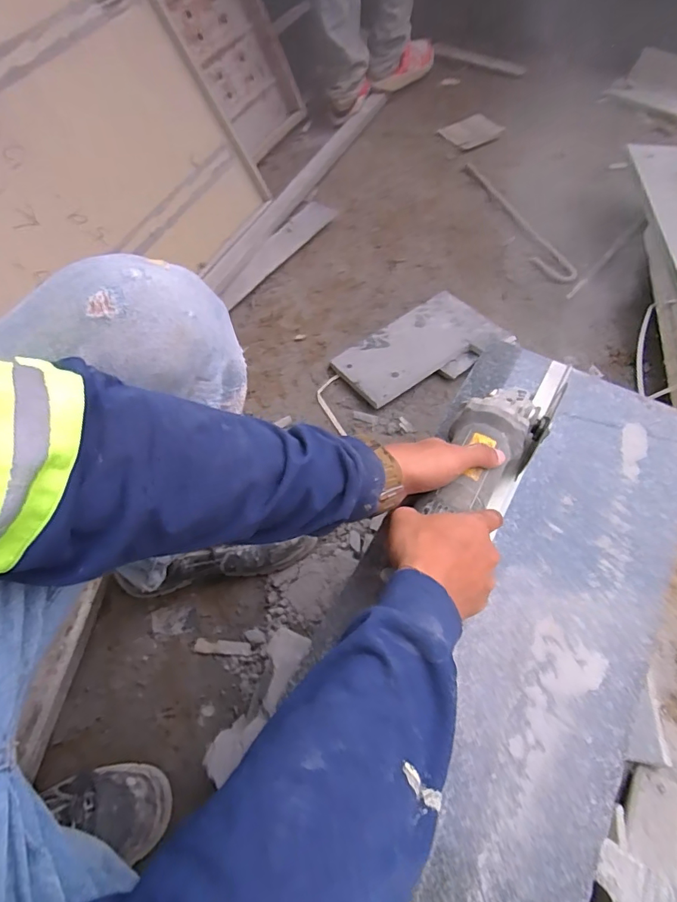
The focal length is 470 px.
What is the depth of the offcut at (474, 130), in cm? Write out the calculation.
Endpoints: (436, 133), (504, 128)
True size ≈ 18.2 cm
Size in pixels = √((504 − 436)² + (133 − 128)²) = 68 px
Depth = focal length × true size / size in pixels = 470 × 18.2 / 68 = 125.8 cm
